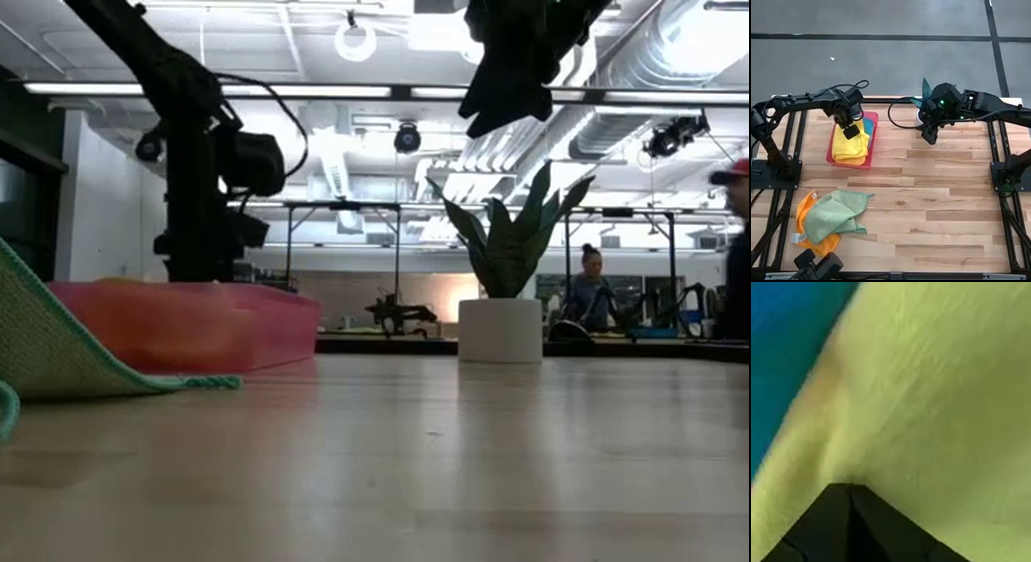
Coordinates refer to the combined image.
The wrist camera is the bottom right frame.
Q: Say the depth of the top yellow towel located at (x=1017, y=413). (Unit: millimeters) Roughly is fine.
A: 125 millimeters
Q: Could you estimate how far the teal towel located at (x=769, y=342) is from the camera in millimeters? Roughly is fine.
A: 133 millimeters
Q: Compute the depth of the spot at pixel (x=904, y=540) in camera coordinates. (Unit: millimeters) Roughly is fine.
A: 75 millimeters
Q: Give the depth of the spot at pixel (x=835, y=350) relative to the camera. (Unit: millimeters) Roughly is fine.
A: 123 millimeters
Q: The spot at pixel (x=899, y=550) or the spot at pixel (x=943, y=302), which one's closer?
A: The spot at pixel (x=899, y=550)
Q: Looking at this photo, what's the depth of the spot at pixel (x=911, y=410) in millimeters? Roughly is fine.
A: 116 millimeters
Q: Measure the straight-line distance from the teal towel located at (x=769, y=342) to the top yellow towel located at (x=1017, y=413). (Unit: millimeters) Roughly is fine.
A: 74 millimeters
